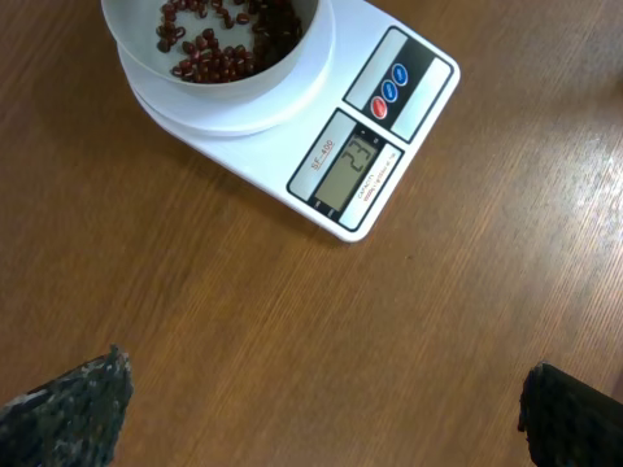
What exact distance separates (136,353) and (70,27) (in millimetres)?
247

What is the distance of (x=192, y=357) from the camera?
288mm

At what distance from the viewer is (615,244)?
0.961 ft

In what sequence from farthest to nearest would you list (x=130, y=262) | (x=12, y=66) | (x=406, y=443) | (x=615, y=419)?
1. (x=12, y=66)
2. (x=130, y=262)
3. (x=406, y=443)
4. (x=615, y=419)

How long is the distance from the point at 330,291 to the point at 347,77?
5.84 inches

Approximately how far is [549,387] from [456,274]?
0.695 feet

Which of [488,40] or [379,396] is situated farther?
[488,40]

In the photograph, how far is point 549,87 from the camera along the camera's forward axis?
31.0 cm

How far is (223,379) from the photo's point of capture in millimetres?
285

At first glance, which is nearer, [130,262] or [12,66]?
[130,262]

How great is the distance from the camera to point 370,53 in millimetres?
292

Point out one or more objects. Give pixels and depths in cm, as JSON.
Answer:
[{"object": "scale", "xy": [417, 84], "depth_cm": 29.3}]

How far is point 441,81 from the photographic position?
0.295 metres

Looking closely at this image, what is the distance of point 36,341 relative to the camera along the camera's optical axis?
0.292 m

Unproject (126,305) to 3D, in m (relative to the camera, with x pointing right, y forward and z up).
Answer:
(-0.126, 0.294, -0.049)

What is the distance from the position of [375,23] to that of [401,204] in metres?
0.129

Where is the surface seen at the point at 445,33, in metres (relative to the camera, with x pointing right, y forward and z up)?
(0.103, 0.317, 0.154)

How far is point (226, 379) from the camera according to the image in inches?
11.23
